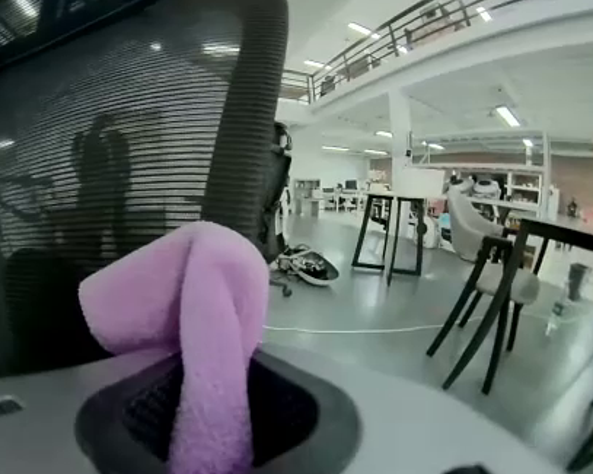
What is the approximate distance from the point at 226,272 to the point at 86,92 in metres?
0.184

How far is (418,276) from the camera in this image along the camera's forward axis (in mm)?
2072

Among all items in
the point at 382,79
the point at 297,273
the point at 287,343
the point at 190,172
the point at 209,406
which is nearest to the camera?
the point at 209,406

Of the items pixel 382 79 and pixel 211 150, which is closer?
pixel 211 150

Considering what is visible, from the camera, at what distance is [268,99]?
125mm

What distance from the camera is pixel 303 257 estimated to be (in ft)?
6.262

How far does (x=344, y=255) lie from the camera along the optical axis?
254.8cm

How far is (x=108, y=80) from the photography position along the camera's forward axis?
0.350 feet

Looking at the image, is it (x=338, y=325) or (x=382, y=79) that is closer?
(x=338, y=325)

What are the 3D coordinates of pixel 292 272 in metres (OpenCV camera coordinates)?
(-0.032, 0.291, 1.857)

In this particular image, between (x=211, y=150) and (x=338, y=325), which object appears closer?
(x=211, y=150)

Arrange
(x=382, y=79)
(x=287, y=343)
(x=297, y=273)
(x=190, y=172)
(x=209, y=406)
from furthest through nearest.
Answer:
(x=382, y=79), (x=297, y=273), (x=287, y=343), (x=190, y=172), (x=209, y=406)

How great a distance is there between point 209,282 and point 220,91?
12.2 centimetres

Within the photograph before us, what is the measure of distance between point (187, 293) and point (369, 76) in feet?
15.216

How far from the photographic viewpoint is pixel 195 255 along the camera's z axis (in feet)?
0.279

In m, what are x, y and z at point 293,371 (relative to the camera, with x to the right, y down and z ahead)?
(0.001, 0.049, 0.076)

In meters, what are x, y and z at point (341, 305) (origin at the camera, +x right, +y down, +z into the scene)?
(0.309, 0.449, 1.476)

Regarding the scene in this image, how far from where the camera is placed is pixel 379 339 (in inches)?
45.24

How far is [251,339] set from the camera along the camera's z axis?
3.38 inches

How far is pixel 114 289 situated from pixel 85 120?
137 millimetres

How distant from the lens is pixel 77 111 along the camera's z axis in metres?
0.101

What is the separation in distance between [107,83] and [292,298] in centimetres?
150.7

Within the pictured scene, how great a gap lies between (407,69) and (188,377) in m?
4.207
